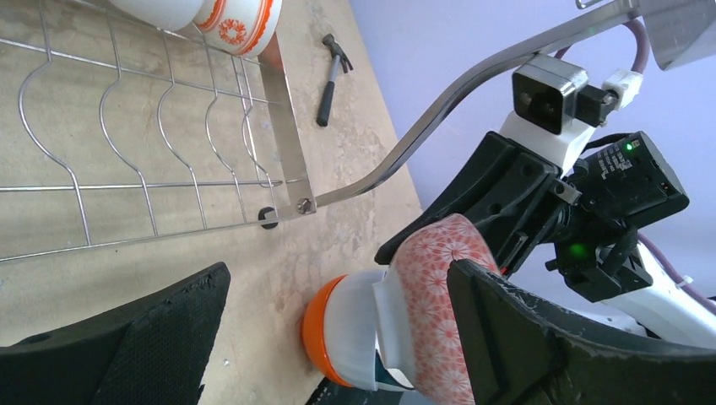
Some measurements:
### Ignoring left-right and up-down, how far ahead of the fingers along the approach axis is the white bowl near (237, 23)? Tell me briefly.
Looks like 8.0 inches.

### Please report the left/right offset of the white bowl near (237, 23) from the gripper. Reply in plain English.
3.4 inches left to line up with the white bowl near (237, 23).

